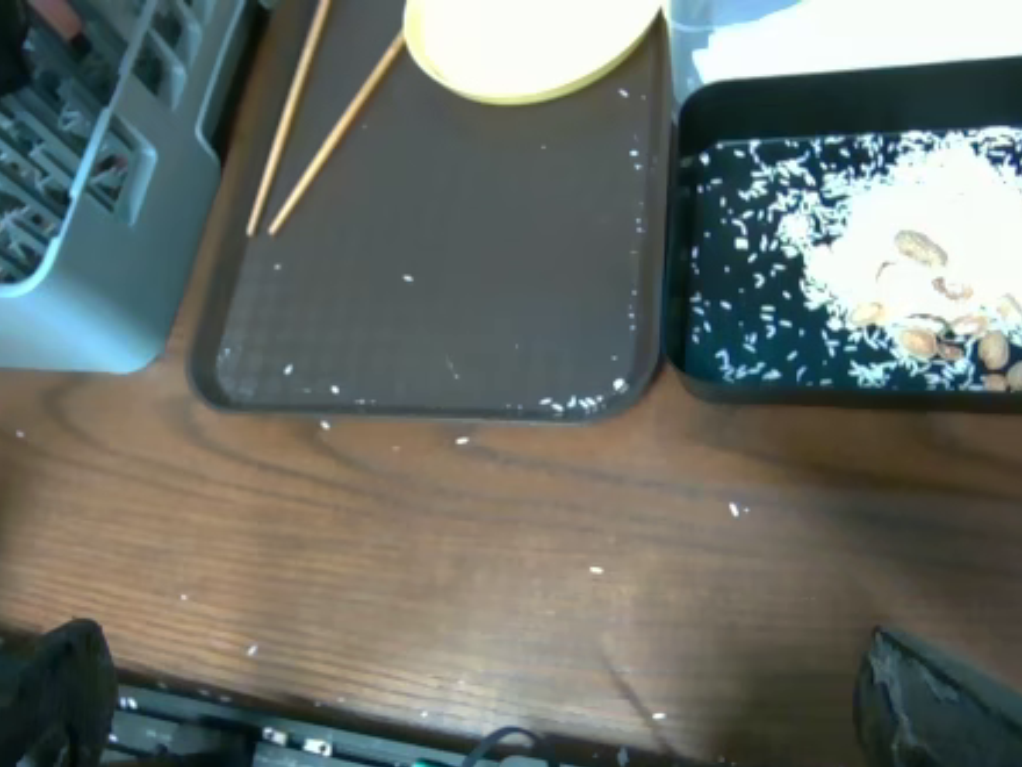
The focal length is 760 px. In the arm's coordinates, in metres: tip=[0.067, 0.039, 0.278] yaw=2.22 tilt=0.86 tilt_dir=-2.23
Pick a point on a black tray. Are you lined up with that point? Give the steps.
Black tray: pixel (823, 119)
Going straight down, the gripper lands at: (654, 719)
Error right in the image: about 0.119 m
Error up in the image: about 0.313 m
Image right, in the arm's axes = (cos(yaw), sin(yaw)) = (cos(2.22), sin(2.22)) = (-0.605, 0.797)
Image up, in the arm's axes = (-sin(yaw), cos(yaw)) = (-0.797, -0.605)
Move = error right * image right + error up * image up = 0.119 * (-0.605, 0.797) + 0.313 * (-0.797, -0.605) = (-0.321, -0.095) m
Goal = tip + move = (0.067, 0.039) + (-0.321, -0.095) = (-0.254, -0.056) m
Distance to move = sqrt((-0.321)^2 + (-0.095)^2) = 0.335 m
Lined up (within 0.02 m)? 0.335 >= 0.02, so no
